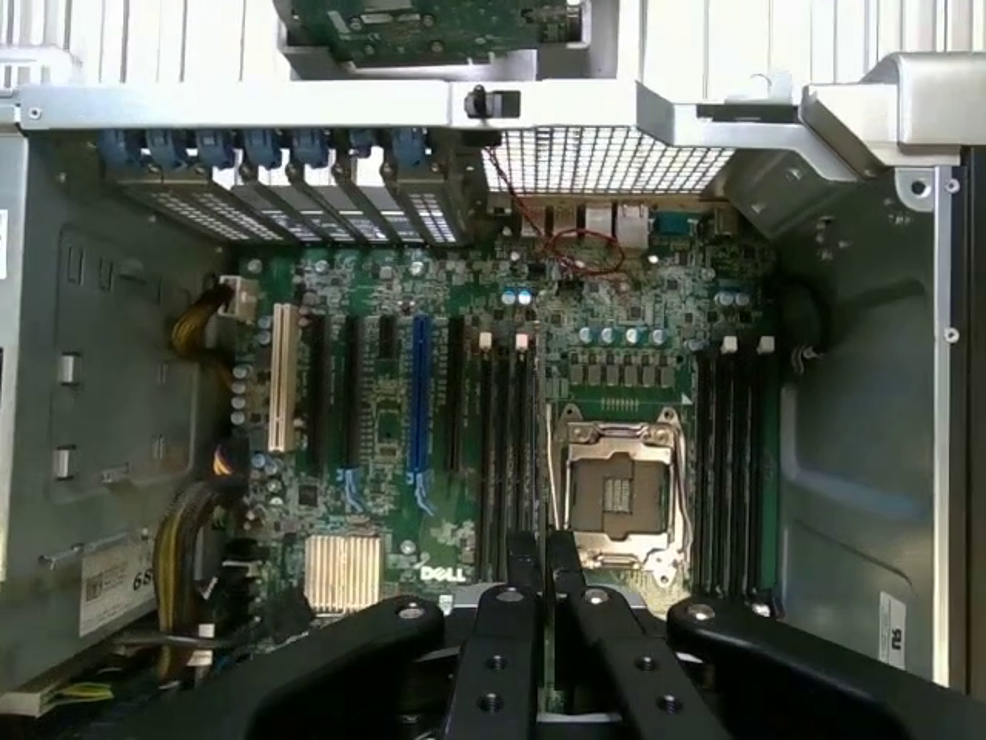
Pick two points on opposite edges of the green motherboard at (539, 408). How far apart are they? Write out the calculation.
Real size ≈ 27.9 cm
Endpoints: (240, 436), (714, 393)
Apparent size = sqrt((714 - 240)^2 + (436 - 393)^2) = 476 px
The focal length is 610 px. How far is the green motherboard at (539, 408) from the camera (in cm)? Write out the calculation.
Distance from the camera = focal length * real size / apparent size = 610 * 27.9 / 476 = 35.8 cm
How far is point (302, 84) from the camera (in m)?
0.212
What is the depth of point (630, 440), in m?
0.344
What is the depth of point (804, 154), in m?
0.219
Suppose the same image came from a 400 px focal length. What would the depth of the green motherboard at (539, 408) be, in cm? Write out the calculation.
Distance from the camera = focal length * real size / apparent size = 400 * 27.9 / 476 = 23.4 cm
